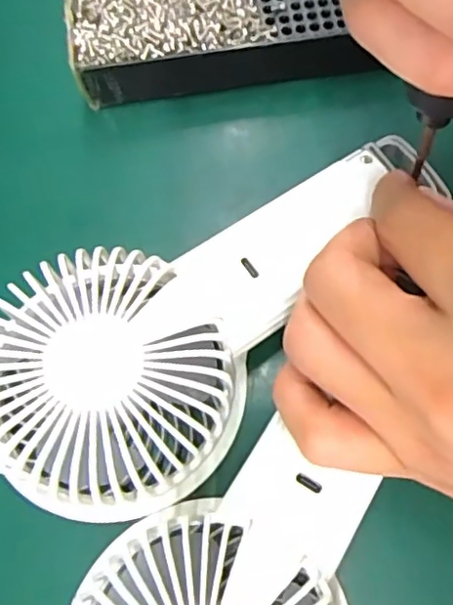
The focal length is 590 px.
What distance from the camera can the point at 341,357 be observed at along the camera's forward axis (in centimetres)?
16.1

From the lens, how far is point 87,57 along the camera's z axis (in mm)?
240

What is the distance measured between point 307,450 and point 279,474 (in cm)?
1.6

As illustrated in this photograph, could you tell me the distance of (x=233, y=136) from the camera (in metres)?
0.251

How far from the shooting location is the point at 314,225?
202 mm

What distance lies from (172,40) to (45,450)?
0.541ft

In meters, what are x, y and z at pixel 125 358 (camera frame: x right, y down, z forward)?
(-0.030, 0.017, 0.183)

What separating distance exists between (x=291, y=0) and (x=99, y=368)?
0.179 m

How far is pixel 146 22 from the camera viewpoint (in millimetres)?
242

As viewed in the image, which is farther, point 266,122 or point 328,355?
point 266,122

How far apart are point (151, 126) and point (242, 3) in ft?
0.215

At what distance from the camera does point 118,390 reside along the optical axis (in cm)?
18.0

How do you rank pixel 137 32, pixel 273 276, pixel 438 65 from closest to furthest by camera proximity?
pixel 438 65 < pixel 273 276 < pixel 137 32

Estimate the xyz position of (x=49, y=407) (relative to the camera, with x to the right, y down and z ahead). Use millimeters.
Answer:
(-51, 30, 179)

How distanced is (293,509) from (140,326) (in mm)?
72

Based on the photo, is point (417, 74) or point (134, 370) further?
point (134, 370)

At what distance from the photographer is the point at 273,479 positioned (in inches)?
7.02

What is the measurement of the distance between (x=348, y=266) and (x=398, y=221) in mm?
19

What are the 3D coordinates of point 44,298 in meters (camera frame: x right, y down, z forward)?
(-0.056, -0.001, 0.191)

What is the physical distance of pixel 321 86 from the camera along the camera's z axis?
0.254m

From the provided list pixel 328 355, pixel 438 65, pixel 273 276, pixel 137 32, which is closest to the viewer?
pixel 438 65

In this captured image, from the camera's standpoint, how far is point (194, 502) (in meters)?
0.206

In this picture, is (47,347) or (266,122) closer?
(47,347)
